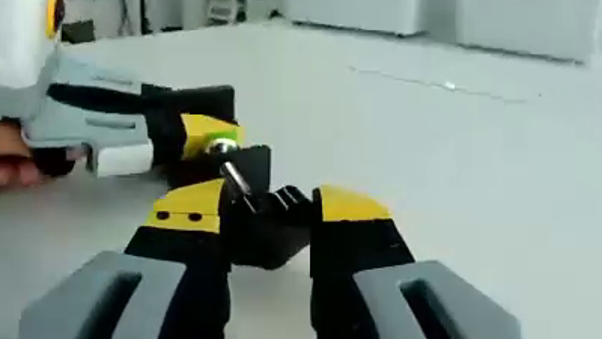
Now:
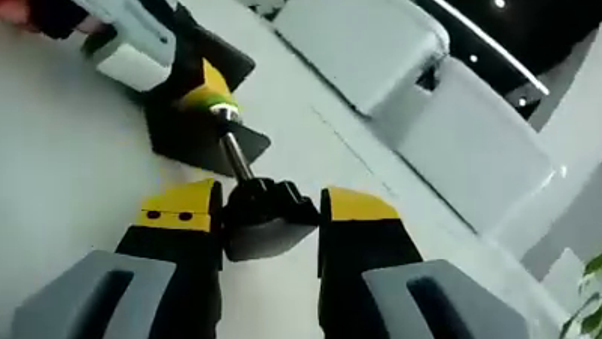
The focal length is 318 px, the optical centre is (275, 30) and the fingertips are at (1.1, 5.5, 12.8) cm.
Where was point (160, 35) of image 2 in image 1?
[127, 125]
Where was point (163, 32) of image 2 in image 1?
[129, 120]
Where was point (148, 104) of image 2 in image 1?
[169, 172]
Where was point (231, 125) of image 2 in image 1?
[227, 155]
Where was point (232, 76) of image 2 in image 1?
[219, 109]
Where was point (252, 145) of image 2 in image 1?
[252, 161]
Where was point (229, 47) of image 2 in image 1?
[198, 90]
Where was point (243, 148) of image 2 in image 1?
[240, 169]
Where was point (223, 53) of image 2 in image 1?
[197, 98]
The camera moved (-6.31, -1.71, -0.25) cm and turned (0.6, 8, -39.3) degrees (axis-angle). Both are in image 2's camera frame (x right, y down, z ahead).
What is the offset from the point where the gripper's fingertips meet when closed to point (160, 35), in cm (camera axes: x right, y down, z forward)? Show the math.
In image 1: (127, 125)
Lens distortion: too large to triangulate
Depth ~ 13.7 cm
Right of the camera ~ -5.2 cm
Down from the camera ~ 0.2 cm
From the fingertips = (right, down, depth) - fingertips = (-5.2, 0.2, 13.7) - (1.1, 5.5, 12.8) = (-6.3, -5.3, 0.9) cm
Would the fingertips close on that exact spot? no
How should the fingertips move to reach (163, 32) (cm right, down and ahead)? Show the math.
In image 1: (129, 120)
Lens distortion: too large to triangulate
Depth ~ 14.0 cm
Right of the camera ~ -5.1 cm
Down from the camera ~ 0.1 cm
From the fingertips = (right, down, depth) - fingertips = (-5.1, 0.1, 14.0) - (1.1, 5.5, 12.8) = (-6.2, -5.4, 1.2) cm
Would the fingertips close on that exact spot? no
